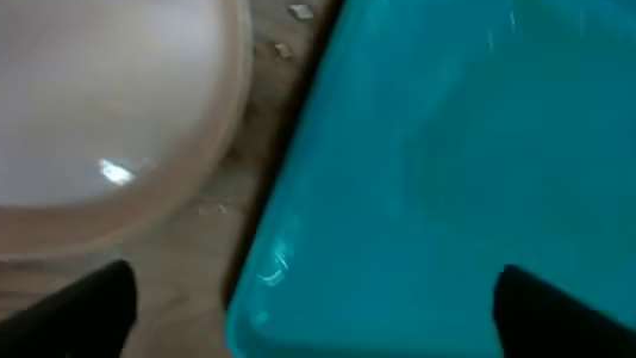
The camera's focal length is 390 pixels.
* **range to the plate at x=62, y=59 from gripper tips:** 14.3 cm
